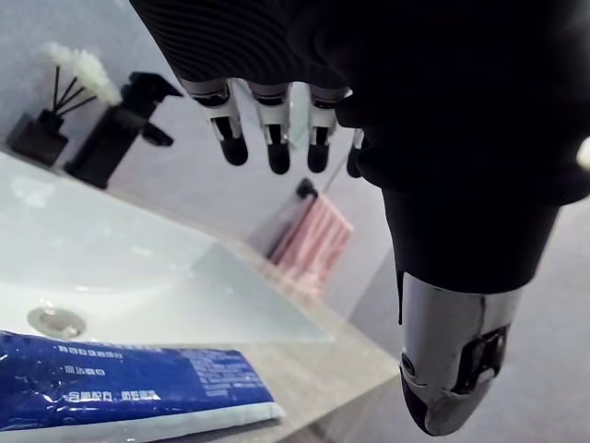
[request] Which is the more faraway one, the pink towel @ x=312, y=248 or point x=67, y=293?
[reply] The pink towel @ x=312, y=248
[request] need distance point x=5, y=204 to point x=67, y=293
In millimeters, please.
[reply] 126 mm
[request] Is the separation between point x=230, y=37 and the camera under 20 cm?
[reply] Yes
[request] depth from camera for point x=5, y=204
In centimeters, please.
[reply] 29.7 cm
